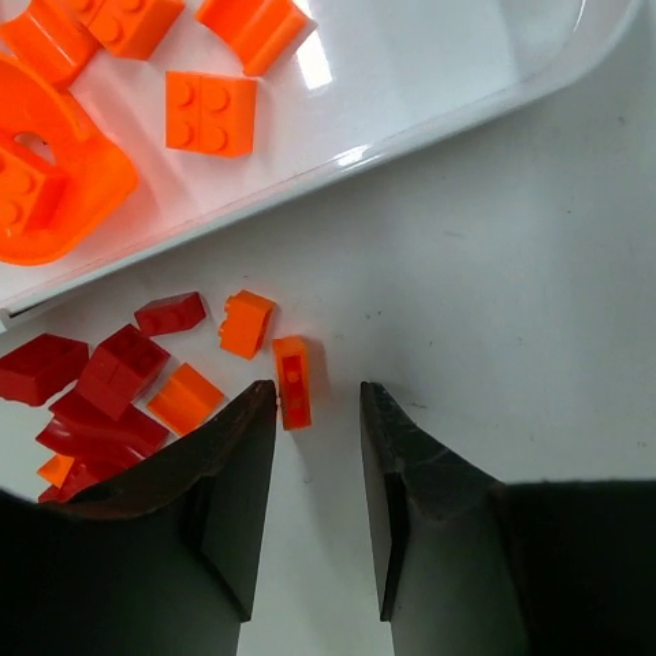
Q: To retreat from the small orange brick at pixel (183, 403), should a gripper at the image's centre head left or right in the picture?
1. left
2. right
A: 2. right
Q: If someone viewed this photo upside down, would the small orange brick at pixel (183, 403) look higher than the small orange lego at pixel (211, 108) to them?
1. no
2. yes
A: 2. yes
